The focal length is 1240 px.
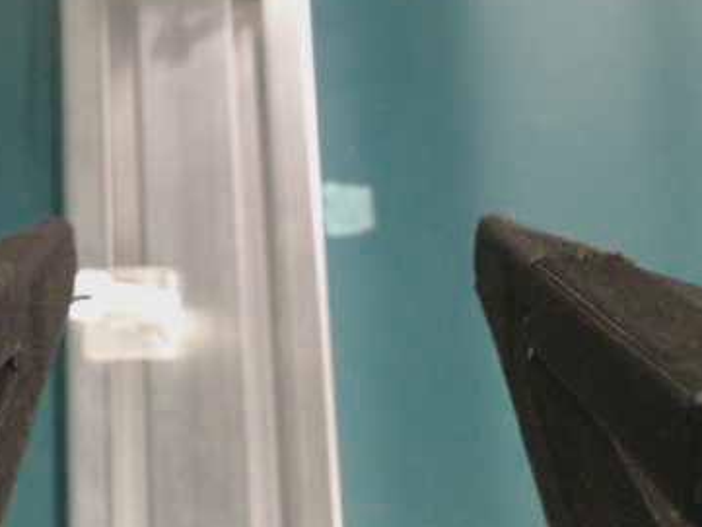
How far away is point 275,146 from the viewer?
0.989 feet

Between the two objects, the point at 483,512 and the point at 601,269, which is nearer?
the point at 601,269

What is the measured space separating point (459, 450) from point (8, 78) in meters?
0.152

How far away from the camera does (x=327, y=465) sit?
28.6 centimetres

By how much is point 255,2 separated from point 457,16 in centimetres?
5.6

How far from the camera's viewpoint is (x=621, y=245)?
316mm

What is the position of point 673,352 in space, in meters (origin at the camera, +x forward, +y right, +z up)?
(0.095, 0.024, -0.007)

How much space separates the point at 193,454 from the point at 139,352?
2.6 centimetres

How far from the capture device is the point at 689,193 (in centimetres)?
31.8

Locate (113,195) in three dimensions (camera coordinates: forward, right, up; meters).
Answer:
(0.300, -0.058, 0.017)

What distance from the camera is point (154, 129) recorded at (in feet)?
0.993

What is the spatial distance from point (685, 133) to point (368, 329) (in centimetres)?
9.7

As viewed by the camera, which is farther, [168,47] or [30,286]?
[168,47]

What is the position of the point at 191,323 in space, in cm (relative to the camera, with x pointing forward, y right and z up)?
(29.2, -3.8, -1.4)

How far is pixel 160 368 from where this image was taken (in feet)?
0.951

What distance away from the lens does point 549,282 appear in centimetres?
12.1

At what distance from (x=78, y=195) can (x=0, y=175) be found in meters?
0.032

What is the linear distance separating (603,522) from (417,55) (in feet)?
0.720

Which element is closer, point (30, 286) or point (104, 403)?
point (30, 286)

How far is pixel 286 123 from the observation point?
303 millimetres

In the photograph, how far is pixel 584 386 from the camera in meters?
0.111
